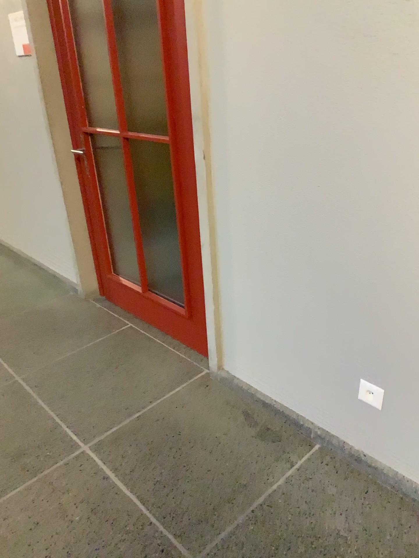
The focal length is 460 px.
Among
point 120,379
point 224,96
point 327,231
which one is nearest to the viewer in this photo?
point 327,231

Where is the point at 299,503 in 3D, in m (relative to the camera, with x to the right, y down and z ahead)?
(0.31, 0.80, 1.61)

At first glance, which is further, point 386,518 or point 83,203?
point 83,203

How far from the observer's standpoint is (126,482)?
1742 millimetres

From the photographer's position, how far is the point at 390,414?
1.57 metres

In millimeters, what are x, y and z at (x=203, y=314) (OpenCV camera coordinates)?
(-27, 200, 2260)

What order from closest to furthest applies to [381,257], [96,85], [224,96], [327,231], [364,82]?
[364,82] < [381,257] < [327,231] < [224,96] < [96,85]

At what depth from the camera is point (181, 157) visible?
6.59 feet

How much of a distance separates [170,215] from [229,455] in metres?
2.08

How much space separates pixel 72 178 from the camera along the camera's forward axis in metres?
2.78

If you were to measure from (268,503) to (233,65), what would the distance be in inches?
59.6

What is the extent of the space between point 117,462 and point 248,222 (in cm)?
107

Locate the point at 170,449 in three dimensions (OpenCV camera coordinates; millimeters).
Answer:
(-155, 711, 1873)

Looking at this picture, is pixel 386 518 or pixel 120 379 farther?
pixel 120 379

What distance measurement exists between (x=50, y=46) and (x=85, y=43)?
23 centimetres

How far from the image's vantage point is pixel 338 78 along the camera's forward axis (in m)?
1.31

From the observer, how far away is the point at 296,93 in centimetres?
142

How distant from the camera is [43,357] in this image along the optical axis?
2514 millimetres

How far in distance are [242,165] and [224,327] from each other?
75 centimetres

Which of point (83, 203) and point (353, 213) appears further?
point (83, 203)

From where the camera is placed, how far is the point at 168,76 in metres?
1.87

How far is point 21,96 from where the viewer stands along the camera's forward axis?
2951 mm

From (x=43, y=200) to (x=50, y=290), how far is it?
2.06 ft
